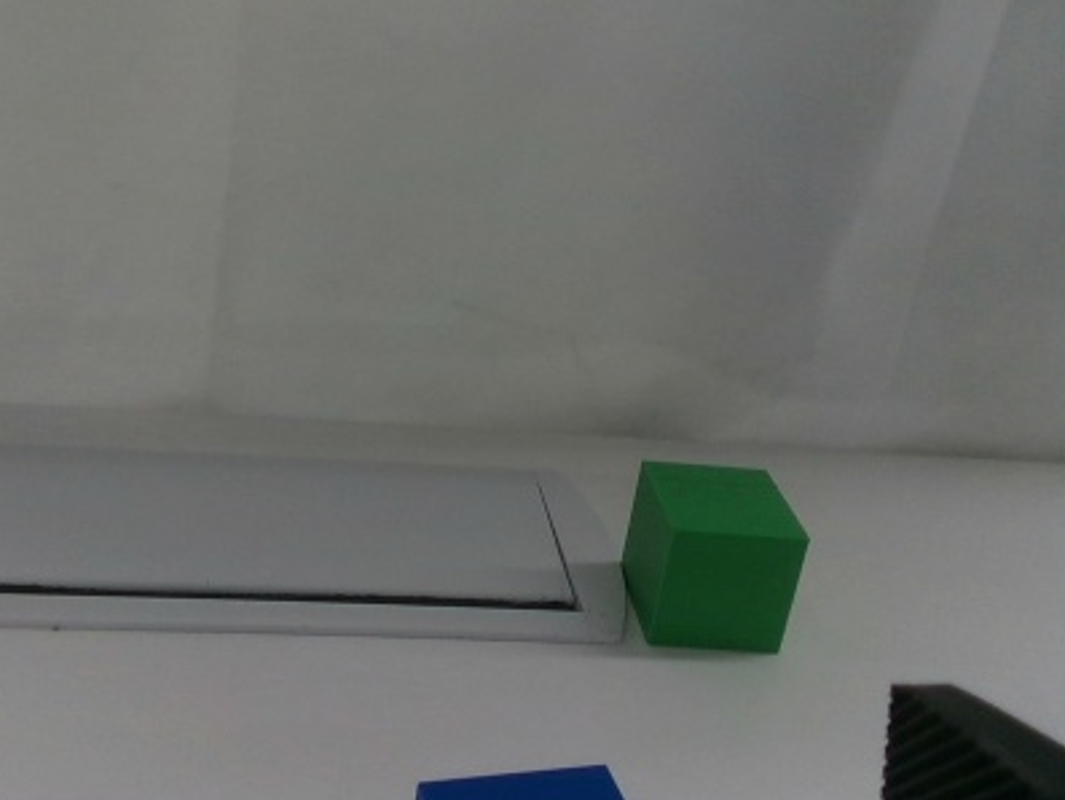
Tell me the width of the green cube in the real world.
6.4 centimeters
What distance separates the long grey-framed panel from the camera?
46.4 centimeters
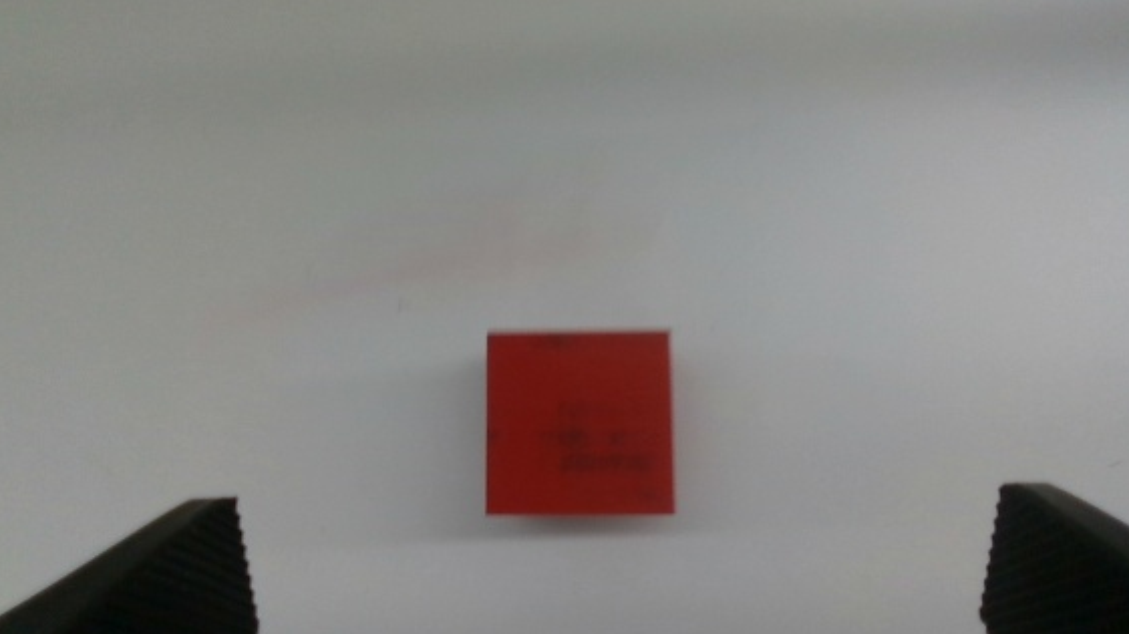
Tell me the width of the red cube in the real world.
5.3 centimeters
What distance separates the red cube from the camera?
25.8 centimeters
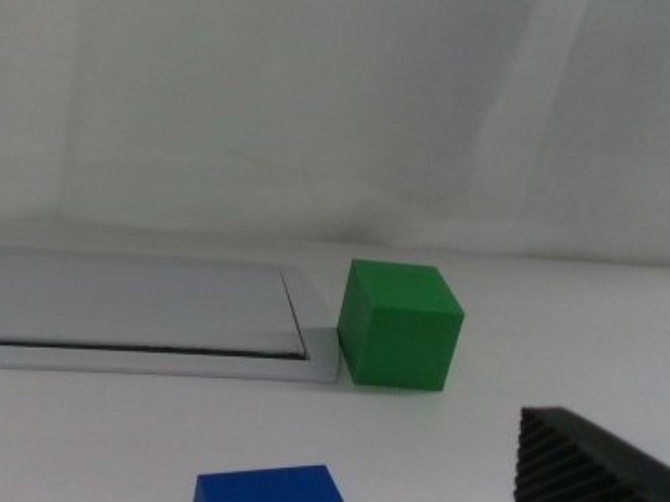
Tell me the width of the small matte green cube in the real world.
6.5 centimeters
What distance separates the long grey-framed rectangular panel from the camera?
45.6 centimeters
